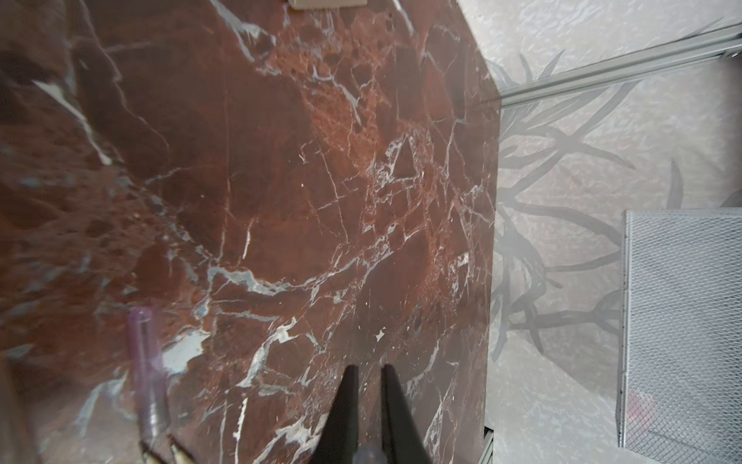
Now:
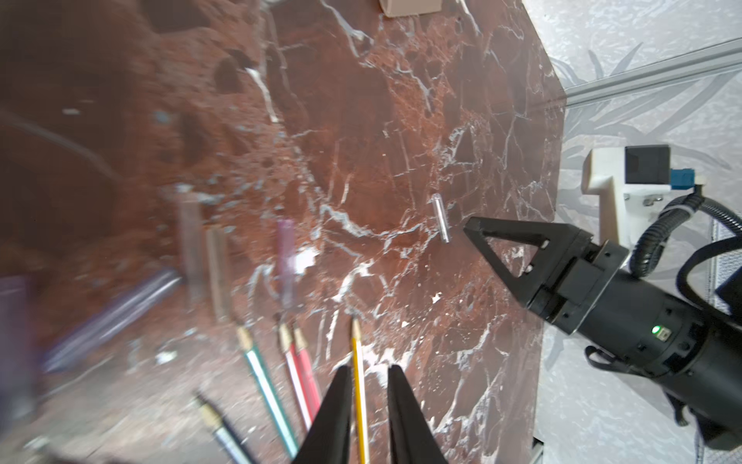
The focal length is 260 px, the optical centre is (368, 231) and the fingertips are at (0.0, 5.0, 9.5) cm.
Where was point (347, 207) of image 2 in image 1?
[251, 262]
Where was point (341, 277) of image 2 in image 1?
[250, 354]
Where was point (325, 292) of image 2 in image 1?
[225, 382]
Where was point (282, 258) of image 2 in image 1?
[141, 363]
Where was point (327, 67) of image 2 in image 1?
[203, 76]
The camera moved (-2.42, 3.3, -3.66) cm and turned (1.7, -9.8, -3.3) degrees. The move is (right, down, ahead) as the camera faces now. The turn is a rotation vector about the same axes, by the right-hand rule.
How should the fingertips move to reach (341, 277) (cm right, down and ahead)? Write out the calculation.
In image 1: (250, 354)
Lens distortion: small
With the camera's turn undone = (250, 354) rotated by (-1.7, 9.8, 3.3) degrees = (292, 350)
Disparity in y = 350 - 277 = 73 px
Pixels from centre = 350 - 231 = 119 px
Depth = (focal length * move down - pixels from centre * move ahead) / disparity = (260 * 3.3 - 119 * (-3.66)) / 73 = (858 - (-435.54)) / 73 = 1293.54 / 73 = 17.7 cm
Right of the camera = (x - centre x) * depth / focal length = (341 - 368) * 17.7 / 260 = -1.8 cm
Down from the camera = (y - centre y) * depth / focal length = (277 - 231) * 17.7 / 260 = 3.1 cm
From the fingertips = (right, down, depth) - fingertips = (-1.8, 3.1, 17.7) - (0.0, 5.0, 9.5) = (-1.8, -1.9, 8.2) cm
Would the fingertips close on that exact spot? no
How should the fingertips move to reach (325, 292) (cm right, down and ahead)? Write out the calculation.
In image 1: (225, 382)
Lens distortion: small
With the camera's turn undone = (225, 382) rotated by (-1.7, 9.8, 3.3) degrees = (269, 374)
Disparity in y = 374 - 292 = 82 px
Pixels from centre = 374 - 231 = 143 px
Depth = (focal length * move down - pixels from centre * move ahead) / disparity = (260 * 3.3 - 143 * (-3.66)) / 82 = (858 - (-523.38)) / 82 = 1381.38 / 82 = 16.8 cm
Right of the camera ≈ -2.8 cm
Down from the camera ≈ 3.7 cm
From the fingertips = (right, down, depth) - fingertips = (-2.8, 3.7, 16.8) - (0.0, 5.0, 9.5) = (-2.8, -1.3, 7.3) cm
Would the fingertips close on that exact spot? no
